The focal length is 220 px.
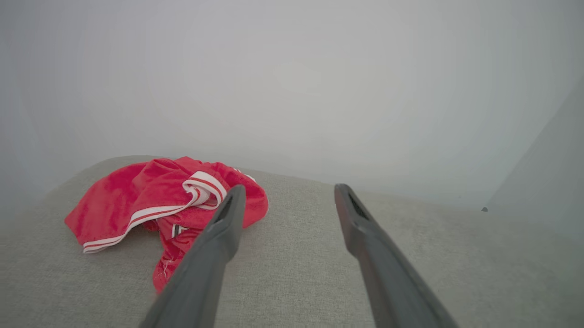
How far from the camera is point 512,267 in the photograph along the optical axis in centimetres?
33.4

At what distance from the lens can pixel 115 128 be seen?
1.902 feet

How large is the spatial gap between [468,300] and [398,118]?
412mm

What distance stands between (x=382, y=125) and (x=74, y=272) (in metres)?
0.610

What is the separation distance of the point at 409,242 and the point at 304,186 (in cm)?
19.4

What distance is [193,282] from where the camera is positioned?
6.4cm

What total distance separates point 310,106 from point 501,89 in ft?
1.614

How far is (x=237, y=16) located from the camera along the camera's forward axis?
1.487 feet

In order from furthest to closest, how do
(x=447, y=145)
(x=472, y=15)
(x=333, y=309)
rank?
(x=447, y=145) → (x=472, y=15) → (x=333, y=309)

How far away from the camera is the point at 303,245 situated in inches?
11.70

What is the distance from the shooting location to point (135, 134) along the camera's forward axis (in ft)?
1.928

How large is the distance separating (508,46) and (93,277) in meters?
0.862

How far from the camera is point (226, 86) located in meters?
0.527

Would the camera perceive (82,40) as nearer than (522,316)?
No

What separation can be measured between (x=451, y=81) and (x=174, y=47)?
2.121 ft

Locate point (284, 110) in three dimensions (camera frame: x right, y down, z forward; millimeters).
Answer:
(-18, -117, 554)

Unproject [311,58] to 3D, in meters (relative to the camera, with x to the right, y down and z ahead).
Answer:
(0.044, -0.221, 0.495)

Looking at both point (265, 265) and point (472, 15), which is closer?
point (265, 265)

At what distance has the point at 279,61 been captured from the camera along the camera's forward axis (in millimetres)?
496

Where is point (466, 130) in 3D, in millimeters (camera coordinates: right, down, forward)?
(472, -77, 594)

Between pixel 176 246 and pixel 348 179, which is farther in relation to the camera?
pixel 348 179

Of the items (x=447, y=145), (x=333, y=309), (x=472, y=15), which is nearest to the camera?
(x=333, y=309)

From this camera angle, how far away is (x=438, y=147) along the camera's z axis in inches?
24.05
